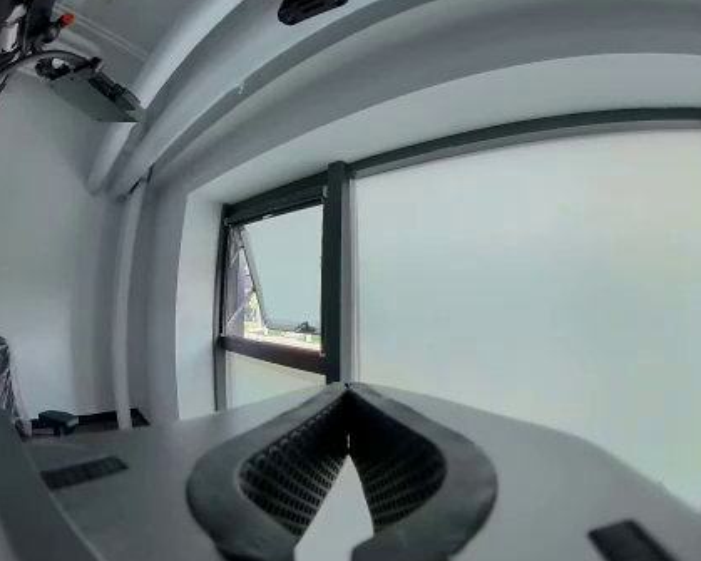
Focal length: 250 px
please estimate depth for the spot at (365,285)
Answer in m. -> 1.048 m
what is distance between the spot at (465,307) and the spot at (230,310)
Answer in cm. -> 135.0 cm
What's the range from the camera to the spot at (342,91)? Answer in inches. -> 29.1 in
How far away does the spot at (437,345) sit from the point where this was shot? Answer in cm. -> 89.4 cm
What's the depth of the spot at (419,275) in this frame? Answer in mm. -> 936 mm
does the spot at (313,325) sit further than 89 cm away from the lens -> yes
